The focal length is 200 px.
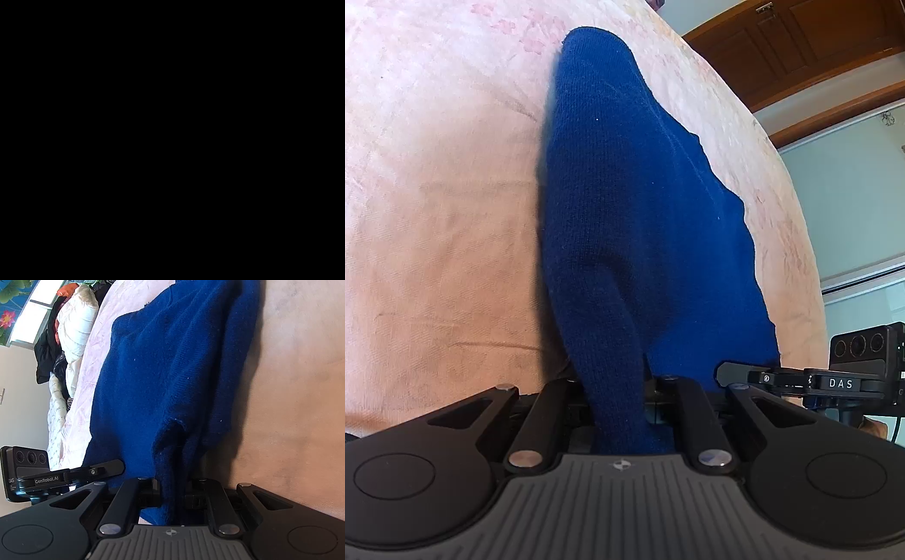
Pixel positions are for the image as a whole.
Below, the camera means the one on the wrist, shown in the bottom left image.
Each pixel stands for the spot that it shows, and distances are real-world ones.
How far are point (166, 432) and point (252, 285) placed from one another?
0.434 feet

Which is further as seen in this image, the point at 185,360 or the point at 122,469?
the point at 122,469

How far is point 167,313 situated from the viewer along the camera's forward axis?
0.622 ft

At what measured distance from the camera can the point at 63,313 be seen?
75.9cm

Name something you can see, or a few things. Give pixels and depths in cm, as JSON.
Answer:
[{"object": "bedspread", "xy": [309, 376], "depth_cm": 9.4}]

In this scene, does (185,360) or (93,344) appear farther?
(93,344)

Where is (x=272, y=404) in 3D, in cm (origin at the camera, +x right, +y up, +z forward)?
(6.1, 1.0, 11.2)

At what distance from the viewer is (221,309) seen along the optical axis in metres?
0.13

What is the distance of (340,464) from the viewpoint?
73 mm

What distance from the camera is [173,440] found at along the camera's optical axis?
106 millimetres

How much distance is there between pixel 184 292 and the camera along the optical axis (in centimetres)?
19.3

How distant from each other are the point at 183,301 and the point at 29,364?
2191 millimetres

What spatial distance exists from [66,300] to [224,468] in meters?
1.09

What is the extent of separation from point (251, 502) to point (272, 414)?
0.201 feet

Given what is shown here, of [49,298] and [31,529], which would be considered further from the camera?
[49,298]

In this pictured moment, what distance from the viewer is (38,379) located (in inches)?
45.62

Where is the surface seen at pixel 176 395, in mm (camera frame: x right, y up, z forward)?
(2, 14, 115)

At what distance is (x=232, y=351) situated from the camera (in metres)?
0.13
